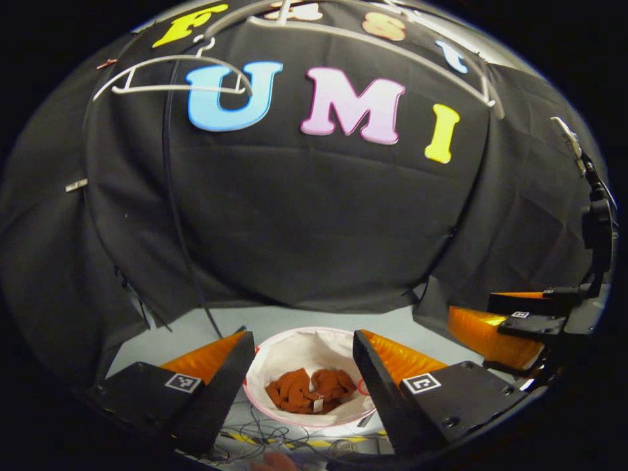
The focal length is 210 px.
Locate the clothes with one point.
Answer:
[310, 390]

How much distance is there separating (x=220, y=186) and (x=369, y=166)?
0.521m

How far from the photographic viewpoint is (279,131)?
1.930ft

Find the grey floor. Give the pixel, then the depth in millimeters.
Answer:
(285,319), 1047 millimeters

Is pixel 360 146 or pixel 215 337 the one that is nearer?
pixel 360 146

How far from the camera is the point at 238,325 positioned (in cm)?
98.6

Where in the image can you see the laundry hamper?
(305, 350)

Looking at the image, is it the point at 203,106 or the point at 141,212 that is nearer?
the point at 203,106

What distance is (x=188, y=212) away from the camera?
68.1 centimetres

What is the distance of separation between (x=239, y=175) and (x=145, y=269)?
0.704m

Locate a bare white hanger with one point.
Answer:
[174,74]

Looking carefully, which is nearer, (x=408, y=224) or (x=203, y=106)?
(x=203, y=106)

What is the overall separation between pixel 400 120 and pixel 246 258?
863 millimetres

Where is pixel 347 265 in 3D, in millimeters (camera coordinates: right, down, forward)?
(148, 153, 913)

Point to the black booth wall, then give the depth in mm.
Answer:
[305, 229], 783 mm

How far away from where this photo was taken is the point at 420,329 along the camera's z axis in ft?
3.270

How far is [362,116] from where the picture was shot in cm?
57.5

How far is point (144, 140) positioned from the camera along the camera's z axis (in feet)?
1.627

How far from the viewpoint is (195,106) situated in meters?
0.483

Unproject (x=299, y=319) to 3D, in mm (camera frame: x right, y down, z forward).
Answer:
(-76, 519, 1051)

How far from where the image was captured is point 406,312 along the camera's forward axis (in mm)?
1090

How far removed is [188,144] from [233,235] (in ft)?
1.388
